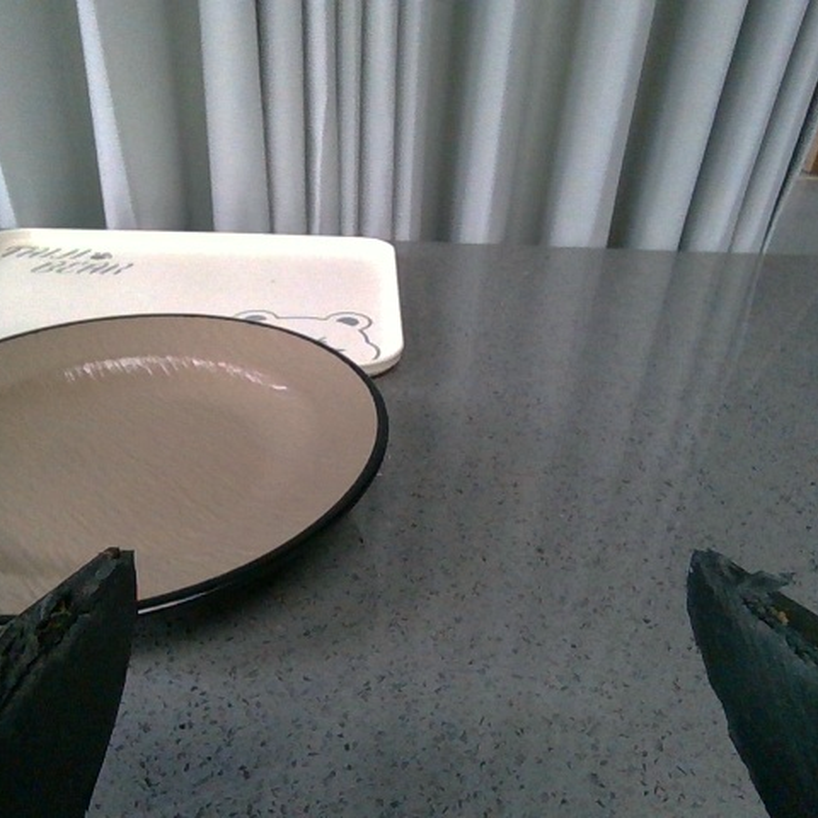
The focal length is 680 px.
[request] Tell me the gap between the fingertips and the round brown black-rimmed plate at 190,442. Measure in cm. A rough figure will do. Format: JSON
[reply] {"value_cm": 24}
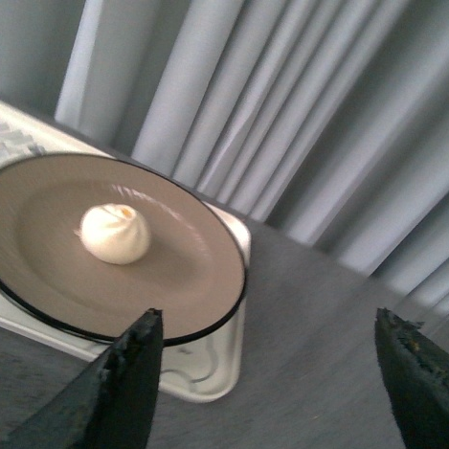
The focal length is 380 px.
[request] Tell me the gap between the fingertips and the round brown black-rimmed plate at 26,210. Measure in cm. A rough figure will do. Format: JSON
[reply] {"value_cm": 28}
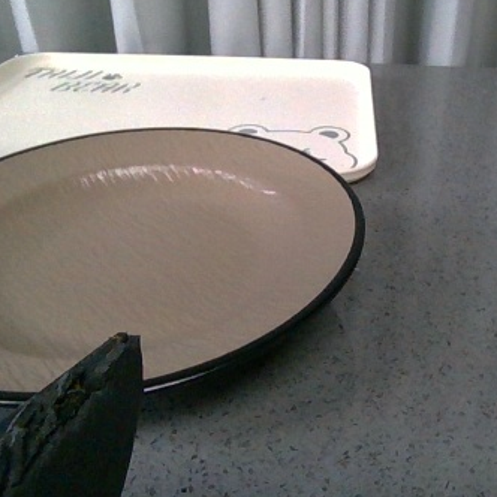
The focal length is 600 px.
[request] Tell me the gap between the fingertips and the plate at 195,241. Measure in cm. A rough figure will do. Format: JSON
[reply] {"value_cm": 24}
